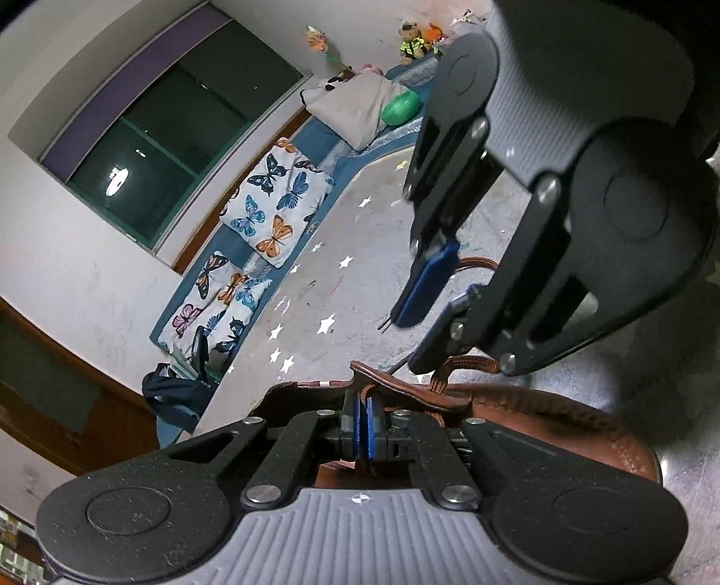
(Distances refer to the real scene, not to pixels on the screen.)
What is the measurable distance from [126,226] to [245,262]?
49.26 inches

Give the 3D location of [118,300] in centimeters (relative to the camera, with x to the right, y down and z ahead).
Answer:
(-145.0, -10.1, 161.1)

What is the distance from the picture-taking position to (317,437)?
98 mm

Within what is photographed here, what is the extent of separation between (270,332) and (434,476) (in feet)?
1.53

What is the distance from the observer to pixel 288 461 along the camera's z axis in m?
0.07

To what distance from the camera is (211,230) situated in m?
1.97

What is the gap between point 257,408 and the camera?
22.5 cm

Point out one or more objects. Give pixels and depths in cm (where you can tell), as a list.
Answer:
- dark window (179, 126)
- lace (443, 373)
- brown shoe (562, 432): 11.3 cm
- blue mat (324, 134): 193.6 cm

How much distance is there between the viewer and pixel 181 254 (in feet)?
6.49

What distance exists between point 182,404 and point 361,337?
1120mm

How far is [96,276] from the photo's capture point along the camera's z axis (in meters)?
1.50

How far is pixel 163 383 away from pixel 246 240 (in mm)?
948

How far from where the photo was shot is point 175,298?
67.04 inches

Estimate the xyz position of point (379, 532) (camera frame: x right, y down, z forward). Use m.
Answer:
(0.003, 0.038, 0.050)

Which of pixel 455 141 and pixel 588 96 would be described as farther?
pixel 455 141

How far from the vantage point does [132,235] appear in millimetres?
2083

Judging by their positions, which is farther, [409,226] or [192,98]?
[192,98]

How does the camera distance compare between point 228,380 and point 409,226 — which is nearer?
point 409,226
